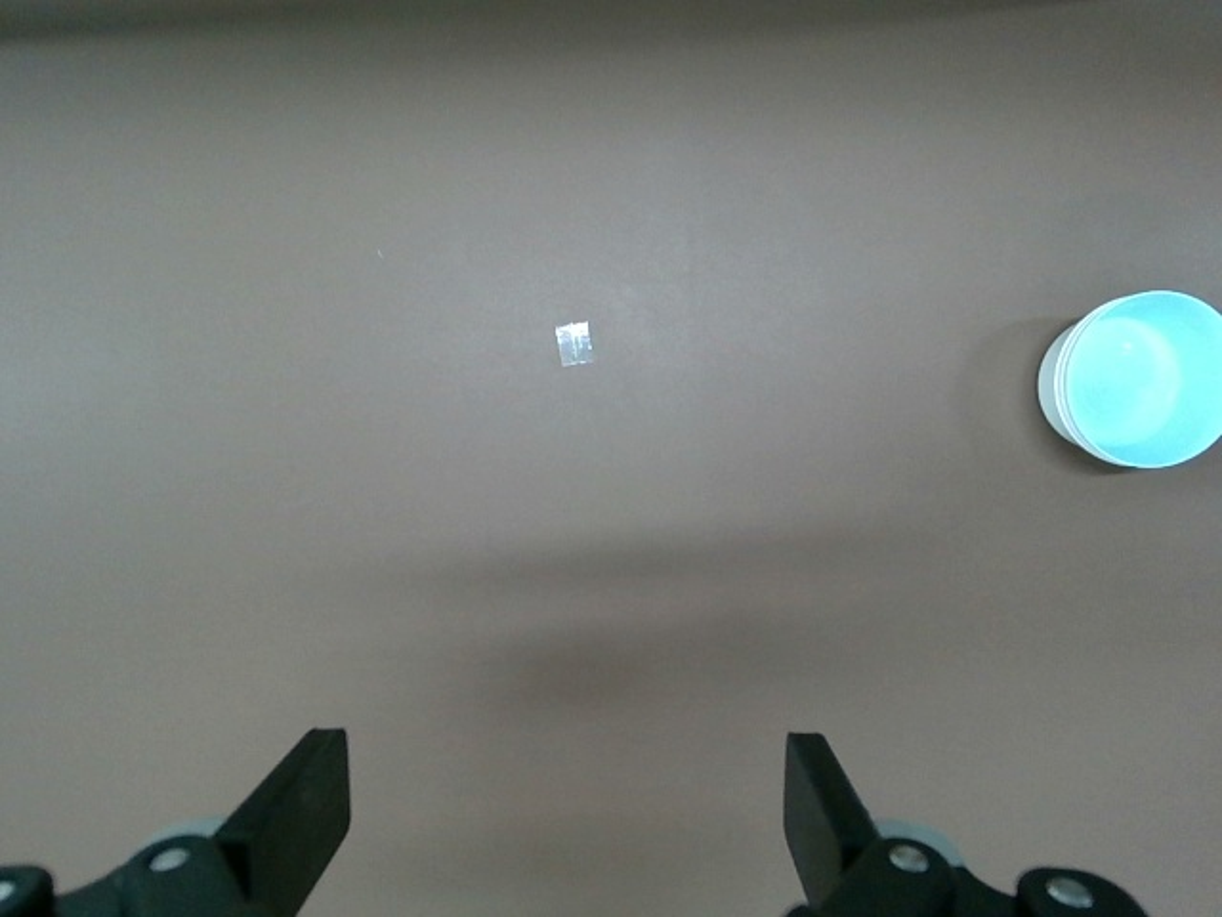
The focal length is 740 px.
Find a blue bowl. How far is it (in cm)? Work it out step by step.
Location: (1140, 381)
Edge pixels: (1129, 295), (1129, 467)
Apparent size = 467 − 295 = 172 px
Real size ≈ 12.0 cm
Depth = focal length × real size / apparent size = 740 × 12.0 / 172 = 51.6 cm
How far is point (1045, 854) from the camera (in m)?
0.577
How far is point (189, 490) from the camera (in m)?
0.571
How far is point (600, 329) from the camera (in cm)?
55.6
